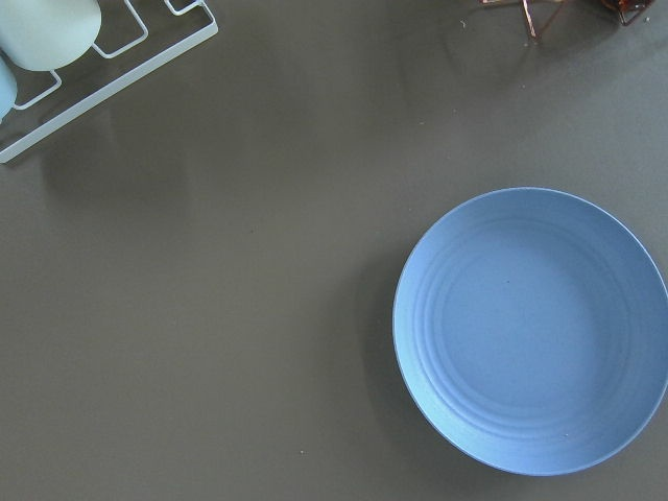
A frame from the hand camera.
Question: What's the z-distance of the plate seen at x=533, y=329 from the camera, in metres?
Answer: approx. 0.407 metres

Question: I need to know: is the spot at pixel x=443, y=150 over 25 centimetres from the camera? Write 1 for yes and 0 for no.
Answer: 1

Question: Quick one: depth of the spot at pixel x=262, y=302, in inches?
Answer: approx. 16.2 inches

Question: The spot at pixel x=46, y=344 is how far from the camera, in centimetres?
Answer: approx. 40.4 centimetres

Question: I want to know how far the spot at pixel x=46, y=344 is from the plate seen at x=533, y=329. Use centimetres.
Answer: approx. 40.8 centimetres

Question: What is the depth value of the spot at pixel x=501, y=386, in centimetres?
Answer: approx. 40.0 centimetres

